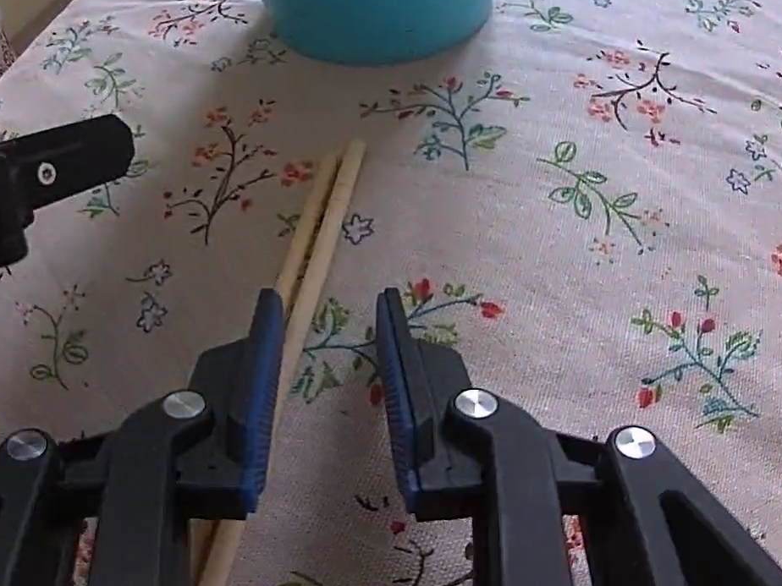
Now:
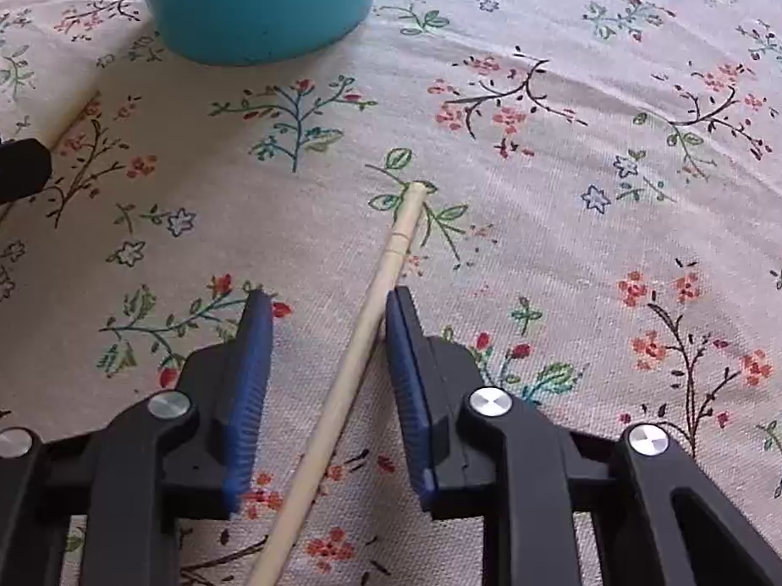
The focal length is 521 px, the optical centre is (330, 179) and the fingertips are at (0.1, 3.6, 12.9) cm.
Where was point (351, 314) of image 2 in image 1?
[558, 307]
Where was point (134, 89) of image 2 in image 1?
[264, 92]
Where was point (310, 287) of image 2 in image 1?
[514, 283]
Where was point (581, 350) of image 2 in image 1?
[754, 318]
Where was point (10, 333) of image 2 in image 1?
[171, 365]
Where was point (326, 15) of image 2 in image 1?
[463, 12]
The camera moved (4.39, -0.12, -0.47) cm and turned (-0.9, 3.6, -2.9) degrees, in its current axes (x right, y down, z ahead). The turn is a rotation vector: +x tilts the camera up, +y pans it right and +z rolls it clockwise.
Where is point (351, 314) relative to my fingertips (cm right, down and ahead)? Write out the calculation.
Match in image 1: (558, 307)
Lens distortion: too large to triangulate
Estimated depth ≈ 13.1 cm
Right of the camera = (x - centre x) × depth / focal length = (351 - 330) × 13.1 / 521 = 0.5 cm
Down from the camera = (y - centre y) × depth / focal length = (314 - 179) × 13.1 / 521 = 3.4 cm
Offset = (right, down, depth) - fingertips = (0.5, 3.4, 13.1) - (0.1, 3.6, 12.9) = (0.4, -0.2, 0.2) cm
Between the fingers? yes
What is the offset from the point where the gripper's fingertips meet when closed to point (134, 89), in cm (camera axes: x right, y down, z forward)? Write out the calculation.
Match in image 1: (264, 92)
Lens distortion: too large to triangulate
Estimated depth ≈ 19.9 cm
Right of the camera ≈ -8.0 cm
Down from the camera ≈ -3.7 cm
Offset = (right, down, depth) - fingertips = (-8.0, -3.7, 19.9) - (0.1, 3.6, 12.9) = (-8.1, -7.3, 7.0) cm
Between the fingers? no
